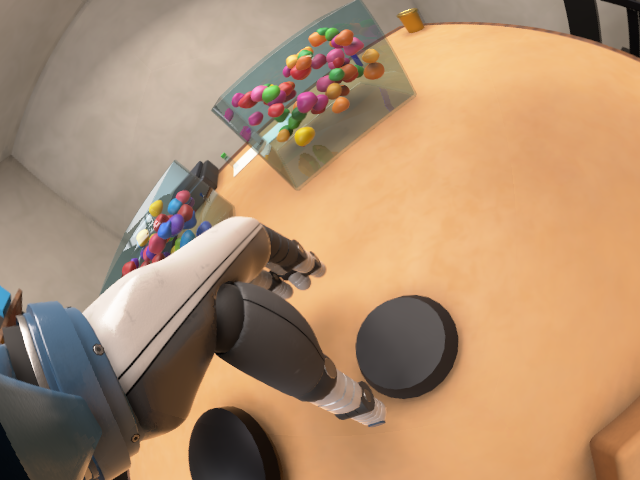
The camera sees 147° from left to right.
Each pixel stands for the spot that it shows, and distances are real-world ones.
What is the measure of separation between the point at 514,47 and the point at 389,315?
66.9cm

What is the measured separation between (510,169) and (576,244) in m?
0.13

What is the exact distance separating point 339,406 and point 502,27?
3.065 ft

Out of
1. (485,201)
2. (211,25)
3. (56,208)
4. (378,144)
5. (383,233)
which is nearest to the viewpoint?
(485,201)

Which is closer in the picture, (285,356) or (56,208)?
(285,356)

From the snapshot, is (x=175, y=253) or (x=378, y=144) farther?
(x=378, y=144)

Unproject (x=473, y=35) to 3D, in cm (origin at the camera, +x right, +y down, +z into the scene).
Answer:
(44.7, -59.5, 45.5)

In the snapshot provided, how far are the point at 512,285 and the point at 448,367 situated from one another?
10.2 centimetres

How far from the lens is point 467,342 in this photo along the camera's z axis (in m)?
0.20

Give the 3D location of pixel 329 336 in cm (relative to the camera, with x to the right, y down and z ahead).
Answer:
(1.2, 11.9, 29.3)

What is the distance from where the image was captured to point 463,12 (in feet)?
4.67

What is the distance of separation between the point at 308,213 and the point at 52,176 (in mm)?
3428

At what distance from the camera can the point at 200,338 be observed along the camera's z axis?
0.08 metres

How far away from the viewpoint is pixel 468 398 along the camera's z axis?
166mm

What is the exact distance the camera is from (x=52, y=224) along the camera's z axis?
5.249 feet

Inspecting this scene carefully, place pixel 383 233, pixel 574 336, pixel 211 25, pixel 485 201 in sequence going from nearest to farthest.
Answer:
pixel 574 336 → pixel 485 201 → pixel 383 233 → pixel 211 25

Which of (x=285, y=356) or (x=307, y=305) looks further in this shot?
(x=307, y=305)

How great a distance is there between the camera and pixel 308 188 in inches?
19.43

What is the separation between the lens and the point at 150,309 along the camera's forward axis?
67 millimetres

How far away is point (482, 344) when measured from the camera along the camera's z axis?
0.18 meters

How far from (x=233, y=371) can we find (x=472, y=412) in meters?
0.35

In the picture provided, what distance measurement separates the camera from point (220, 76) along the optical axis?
6.249 feet

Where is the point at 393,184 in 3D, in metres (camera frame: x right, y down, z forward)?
(0.111, -0.084, 0.360)
